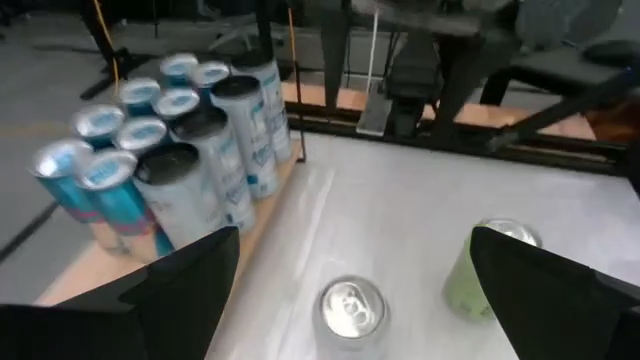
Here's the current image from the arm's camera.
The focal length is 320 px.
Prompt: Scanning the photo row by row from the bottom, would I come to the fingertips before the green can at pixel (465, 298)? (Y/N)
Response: N

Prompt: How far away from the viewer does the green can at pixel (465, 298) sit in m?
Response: 0.339 metres

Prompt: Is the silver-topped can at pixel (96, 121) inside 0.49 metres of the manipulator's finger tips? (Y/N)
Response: Y

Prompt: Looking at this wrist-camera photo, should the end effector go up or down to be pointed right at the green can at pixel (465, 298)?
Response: down

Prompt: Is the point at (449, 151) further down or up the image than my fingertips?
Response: up

